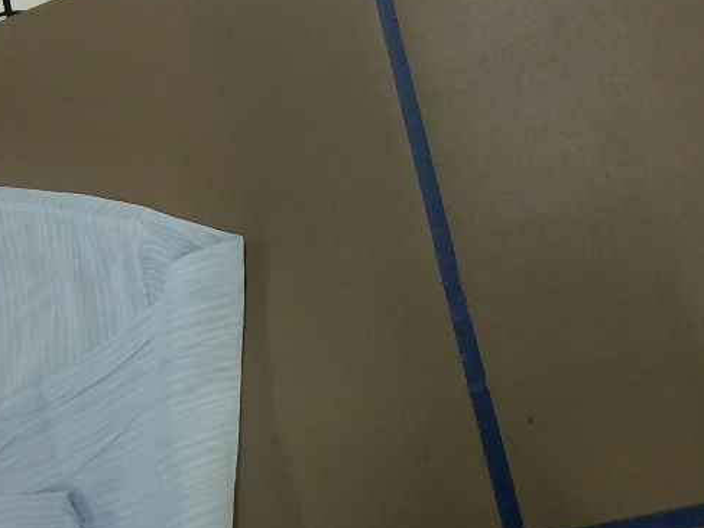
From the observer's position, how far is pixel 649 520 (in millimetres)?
298

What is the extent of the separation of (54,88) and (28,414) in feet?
0.698

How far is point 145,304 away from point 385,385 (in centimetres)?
15.1

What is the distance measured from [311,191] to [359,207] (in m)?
0.031

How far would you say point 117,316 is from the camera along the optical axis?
15.73 inches

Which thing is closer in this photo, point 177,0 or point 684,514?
point 684,514

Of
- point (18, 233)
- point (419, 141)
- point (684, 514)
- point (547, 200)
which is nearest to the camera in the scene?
point (684, 514)

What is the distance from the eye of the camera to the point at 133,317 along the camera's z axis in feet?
1.297

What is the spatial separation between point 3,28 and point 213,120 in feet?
0.617

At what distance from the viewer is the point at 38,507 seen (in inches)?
14.97

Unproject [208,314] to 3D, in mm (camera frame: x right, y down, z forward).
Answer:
(-77, 27, 364)

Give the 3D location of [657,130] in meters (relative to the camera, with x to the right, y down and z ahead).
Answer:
(0.156, -0.068, 0.339)

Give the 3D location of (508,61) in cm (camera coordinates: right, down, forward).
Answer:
(8.6, -11.2, 37.0)

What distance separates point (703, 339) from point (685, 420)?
0.128 ft

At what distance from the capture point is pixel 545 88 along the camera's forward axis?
0.360 meters

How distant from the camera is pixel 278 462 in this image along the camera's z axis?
13.88 inches

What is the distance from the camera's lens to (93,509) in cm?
36.9

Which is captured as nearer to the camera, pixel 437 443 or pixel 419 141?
pixel 437 443

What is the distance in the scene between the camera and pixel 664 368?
1.022ft

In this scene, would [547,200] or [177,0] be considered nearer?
[547,200]

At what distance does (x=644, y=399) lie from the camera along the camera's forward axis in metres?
0.311

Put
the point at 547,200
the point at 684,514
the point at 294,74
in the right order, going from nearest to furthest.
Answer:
the point at 684,514, the point at 547,200, the point at 294,74

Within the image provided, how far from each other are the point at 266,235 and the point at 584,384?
0.625 ft
